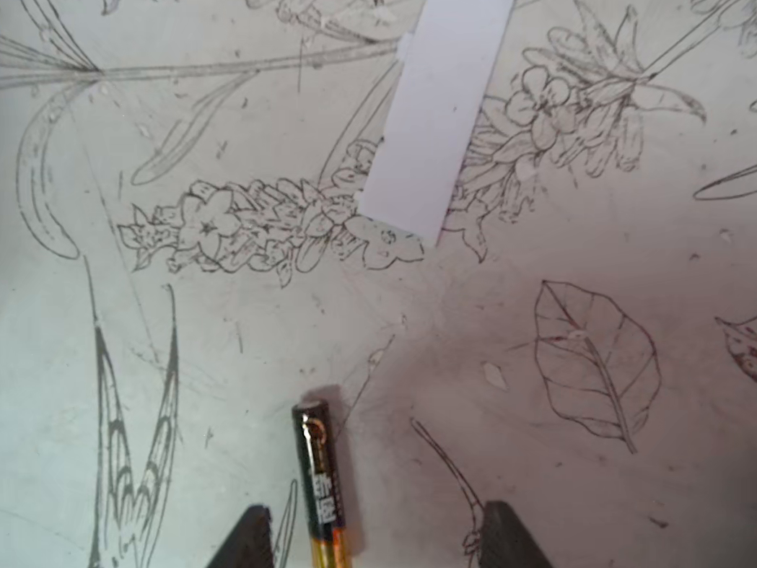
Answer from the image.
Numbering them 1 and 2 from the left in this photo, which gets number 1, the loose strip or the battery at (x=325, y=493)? the battery
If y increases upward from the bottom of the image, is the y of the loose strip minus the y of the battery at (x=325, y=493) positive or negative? positive
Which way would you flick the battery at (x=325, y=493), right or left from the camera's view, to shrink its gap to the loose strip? right
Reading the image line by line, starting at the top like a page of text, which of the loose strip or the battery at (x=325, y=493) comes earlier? the loose strip
